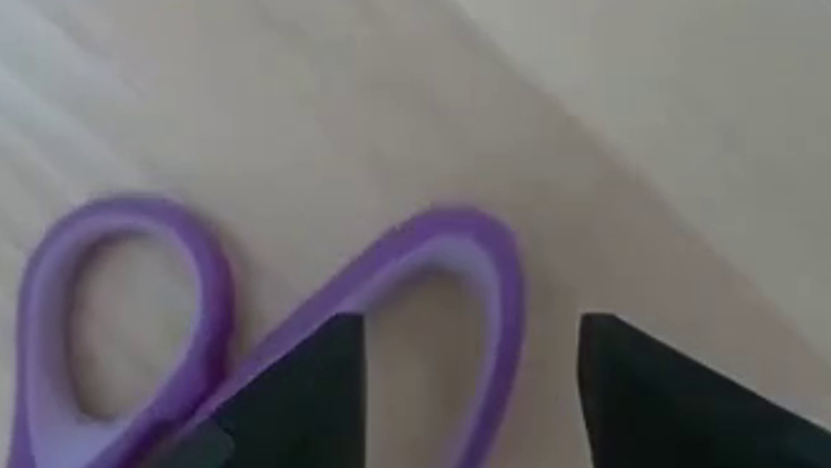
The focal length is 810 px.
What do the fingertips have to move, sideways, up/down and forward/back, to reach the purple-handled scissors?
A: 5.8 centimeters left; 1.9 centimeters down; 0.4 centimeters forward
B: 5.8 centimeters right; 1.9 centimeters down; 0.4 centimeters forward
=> A
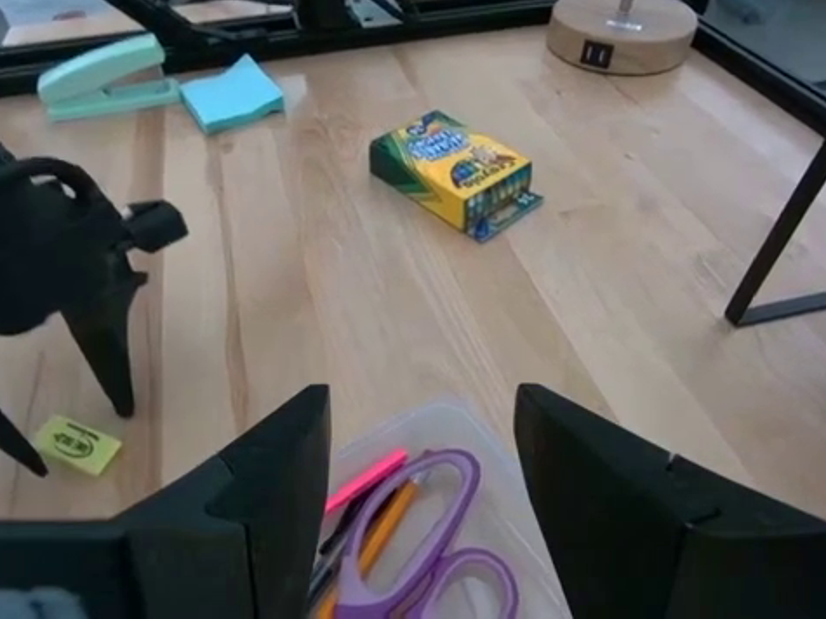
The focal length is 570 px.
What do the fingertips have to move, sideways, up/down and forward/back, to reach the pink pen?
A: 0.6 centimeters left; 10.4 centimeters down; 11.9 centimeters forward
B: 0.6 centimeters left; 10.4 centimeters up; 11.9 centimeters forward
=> A
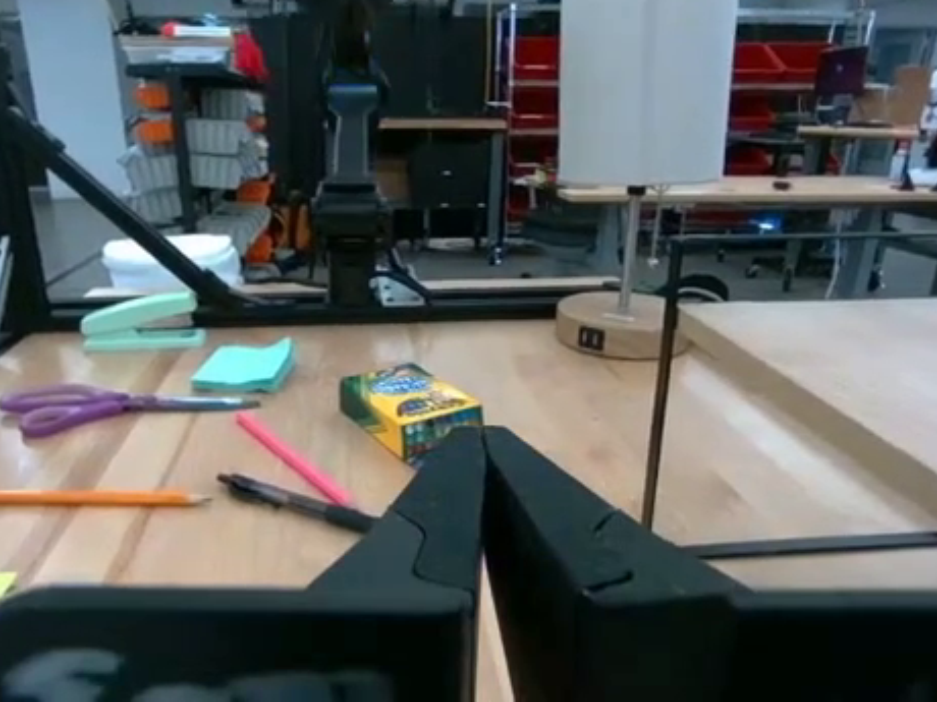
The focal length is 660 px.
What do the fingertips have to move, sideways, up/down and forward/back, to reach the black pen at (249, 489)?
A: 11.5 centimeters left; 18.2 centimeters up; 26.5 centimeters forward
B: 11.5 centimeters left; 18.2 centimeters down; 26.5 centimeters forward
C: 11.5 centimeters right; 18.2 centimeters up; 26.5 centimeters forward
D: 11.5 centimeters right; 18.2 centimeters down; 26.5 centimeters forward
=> B
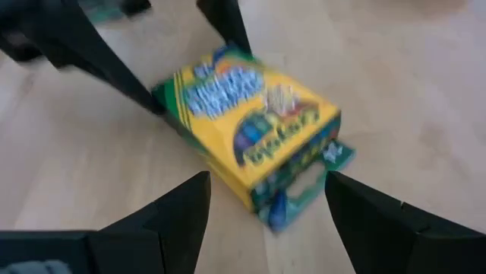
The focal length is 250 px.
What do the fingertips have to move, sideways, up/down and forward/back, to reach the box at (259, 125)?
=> 0.2 centimeters left; 1.4 centimeters up; 3.6 centimeters forward
